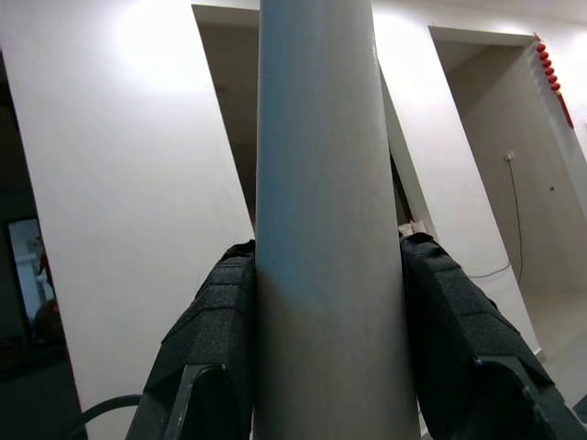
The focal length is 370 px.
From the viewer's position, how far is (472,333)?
6.1cm

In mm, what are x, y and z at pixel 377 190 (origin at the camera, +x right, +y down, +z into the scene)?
(19, -6, 85)

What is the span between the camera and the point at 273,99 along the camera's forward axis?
0.091 m

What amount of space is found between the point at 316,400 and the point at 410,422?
0.81 inches

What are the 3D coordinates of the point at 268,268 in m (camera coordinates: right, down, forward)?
(-0.006, 0.012, 0.084)

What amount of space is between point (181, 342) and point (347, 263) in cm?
3.6

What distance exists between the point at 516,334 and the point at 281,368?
0.045 metres

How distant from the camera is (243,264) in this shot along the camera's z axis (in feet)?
0.280

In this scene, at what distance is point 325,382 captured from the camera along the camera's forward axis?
0.243ft

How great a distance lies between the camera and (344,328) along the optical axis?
0.249ft

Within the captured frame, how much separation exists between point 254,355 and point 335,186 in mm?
41

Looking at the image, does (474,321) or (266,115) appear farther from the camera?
(266,115)

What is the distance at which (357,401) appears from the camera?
73 millimetres

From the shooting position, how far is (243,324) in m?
0.071

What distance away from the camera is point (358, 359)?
0.246 feet

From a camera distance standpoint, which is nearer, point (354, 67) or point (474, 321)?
point (474, 321)

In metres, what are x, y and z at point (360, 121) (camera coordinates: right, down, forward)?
(0.016, -0.022, 0.087)

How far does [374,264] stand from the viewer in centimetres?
8.0

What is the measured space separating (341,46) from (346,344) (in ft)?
0.225
